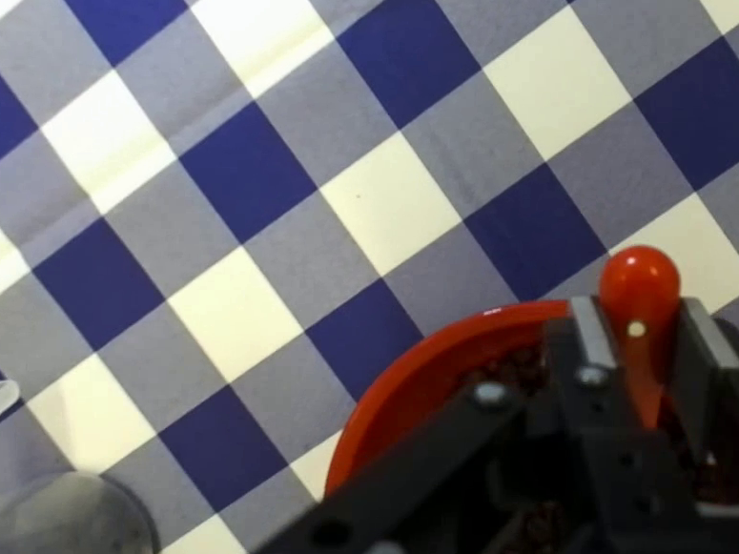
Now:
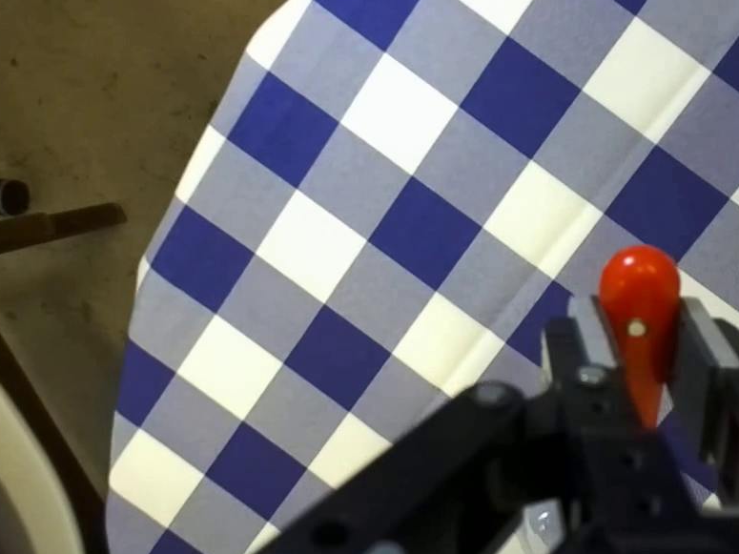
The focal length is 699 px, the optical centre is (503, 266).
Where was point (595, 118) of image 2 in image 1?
[195, 45]
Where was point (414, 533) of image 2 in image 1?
on the gripper
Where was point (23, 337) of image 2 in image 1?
out of view
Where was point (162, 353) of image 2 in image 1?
out of view
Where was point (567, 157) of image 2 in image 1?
[154, 80]
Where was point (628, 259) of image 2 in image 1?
moved
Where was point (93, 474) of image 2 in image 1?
out of view
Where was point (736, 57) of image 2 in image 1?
[365, 31]
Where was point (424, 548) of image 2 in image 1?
on the gripper
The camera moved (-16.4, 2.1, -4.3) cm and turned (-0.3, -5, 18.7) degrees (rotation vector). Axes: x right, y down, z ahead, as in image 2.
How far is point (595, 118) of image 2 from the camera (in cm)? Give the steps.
In image 1: (195, 45)
Lens distortion: small
Without the rotation = (195, 45) rotated by (0.3, 5, -18.7) degrees = (212, 146)
Parallax in x = 212 - 595 = -383 px
Pixels from centre = 212 - 503 = -291 px
Depth = (focal length * move right - pixels from centre * move ahead) / parallax = (699 * (-16.4) - (-291) * (-4.3)) / (-383) = (-11463.6 - 1251.3) / (-383) = -12714.9 / (-383) = 33.2 cm
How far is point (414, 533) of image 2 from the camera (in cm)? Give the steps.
In image 1: it moves with the camera, so can't triangulate
Estimated depth ~ 9.2 cm
